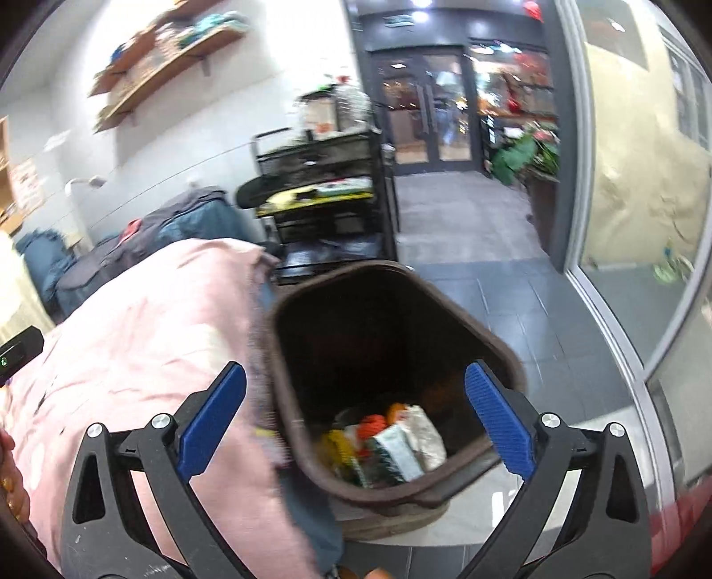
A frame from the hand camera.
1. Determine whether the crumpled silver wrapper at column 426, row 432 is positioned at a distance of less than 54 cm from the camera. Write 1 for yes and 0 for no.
1
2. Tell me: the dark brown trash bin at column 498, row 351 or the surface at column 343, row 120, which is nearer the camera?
the dark brown trash bin at column 498, row 351
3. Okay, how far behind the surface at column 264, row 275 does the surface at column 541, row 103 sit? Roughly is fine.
about 215 cm
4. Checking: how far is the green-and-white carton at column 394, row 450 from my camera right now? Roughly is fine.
about 34 cm
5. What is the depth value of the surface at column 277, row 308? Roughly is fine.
about 35 cm
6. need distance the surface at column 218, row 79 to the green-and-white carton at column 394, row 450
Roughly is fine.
about 159 cm
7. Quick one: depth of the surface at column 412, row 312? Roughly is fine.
about 38 cm
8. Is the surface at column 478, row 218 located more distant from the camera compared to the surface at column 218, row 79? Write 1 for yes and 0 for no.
1
